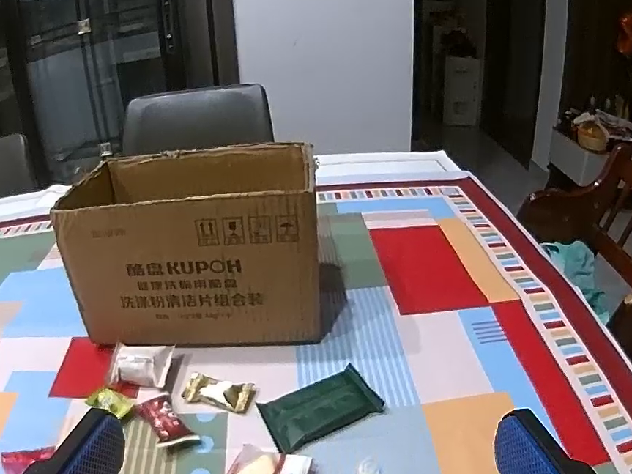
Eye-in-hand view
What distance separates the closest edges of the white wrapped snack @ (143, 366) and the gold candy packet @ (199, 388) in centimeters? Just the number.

2.1

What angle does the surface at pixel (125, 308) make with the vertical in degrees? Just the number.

1

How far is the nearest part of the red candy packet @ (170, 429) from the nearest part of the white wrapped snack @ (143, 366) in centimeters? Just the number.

2.2

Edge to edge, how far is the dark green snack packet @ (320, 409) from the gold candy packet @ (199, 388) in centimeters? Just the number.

1.3

